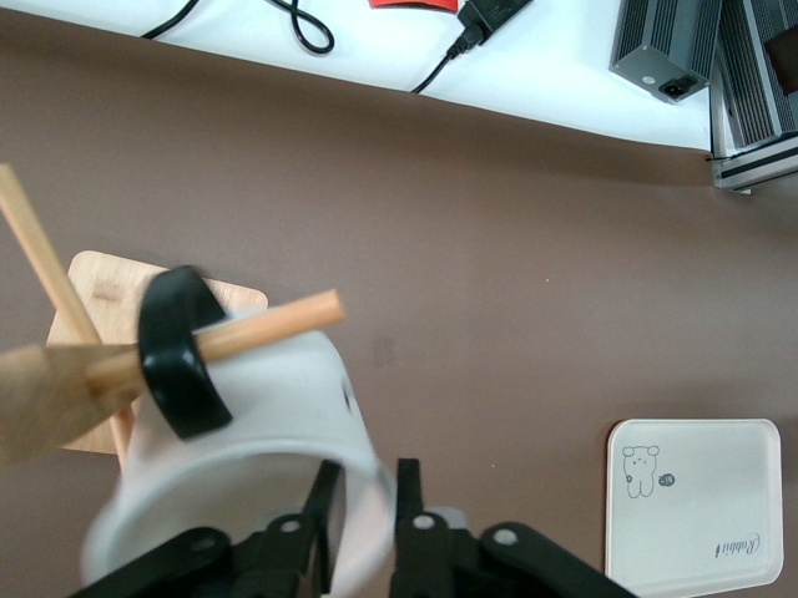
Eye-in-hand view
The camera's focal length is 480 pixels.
**can u tell if the white cup at (231, 479) is left or right of gripper
Use a full sentence.**
Relative to the end effector, the white cup at (231, 479) falls on the left.

**Distance of the white cup at (231, 479) from the lens (centimetres)? Use a full sentence.**
In this image, the depth of the white cup at (231, 479) is roughly 17.2 cm.

